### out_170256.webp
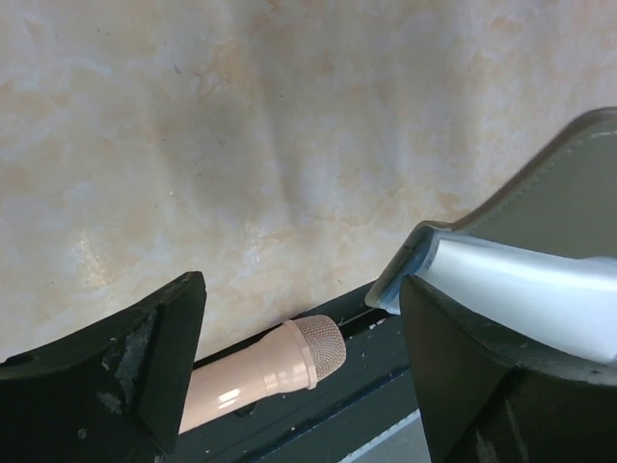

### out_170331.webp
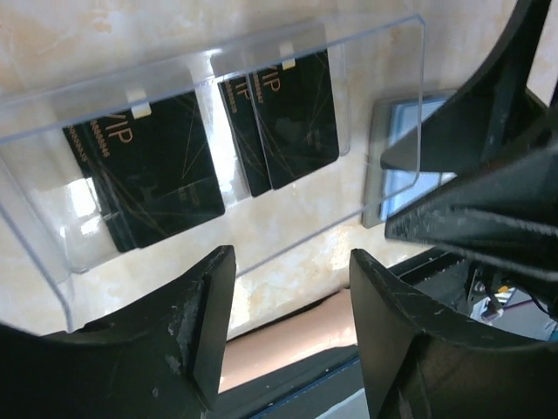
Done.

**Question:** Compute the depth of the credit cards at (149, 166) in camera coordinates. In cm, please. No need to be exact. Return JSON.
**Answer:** {"value_cm": 20}

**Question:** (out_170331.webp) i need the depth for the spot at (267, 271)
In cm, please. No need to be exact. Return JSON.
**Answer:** {"value_cm": 28}

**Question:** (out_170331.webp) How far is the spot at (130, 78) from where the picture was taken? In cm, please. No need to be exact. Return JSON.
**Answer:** {"value_cm": 18}

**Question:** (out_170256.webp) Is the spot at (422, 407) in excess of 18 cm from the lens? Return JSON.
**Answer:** {"value": false}

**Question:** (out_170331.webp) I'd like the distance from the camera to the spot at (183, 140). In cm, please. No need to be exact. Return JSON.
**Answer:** {"value_cm": 20}

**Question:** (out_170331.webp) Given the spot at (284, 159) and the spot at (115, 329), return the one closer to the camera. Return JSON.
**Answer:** {"value": "spot at (115, 329)"}

